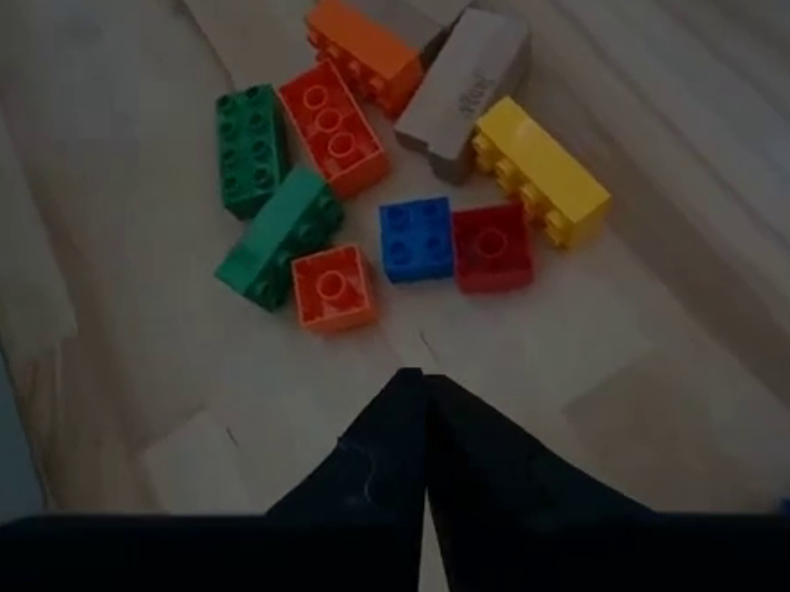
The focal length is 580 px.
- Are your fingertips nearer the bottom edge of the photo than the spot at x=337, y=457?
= no
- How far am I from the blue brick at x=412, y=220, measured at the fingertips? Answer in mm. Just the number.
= 160
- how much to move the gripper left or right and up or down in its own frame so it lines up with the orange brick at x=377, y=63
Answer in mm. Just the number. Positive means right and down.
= [-9, -62]
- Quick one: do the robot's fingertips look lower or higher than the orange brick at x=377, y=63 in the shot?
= lower
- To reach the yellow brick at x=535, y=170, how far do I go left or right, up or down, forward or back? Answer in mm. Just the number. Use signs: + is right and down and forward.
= [+57, -19, +148]
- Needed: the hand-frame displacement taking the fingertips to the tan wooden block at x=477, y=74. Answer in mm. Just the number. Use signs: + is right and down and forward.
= [+38, -57, +193]
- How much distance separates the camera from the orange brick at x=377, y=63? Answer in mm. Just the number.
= 275
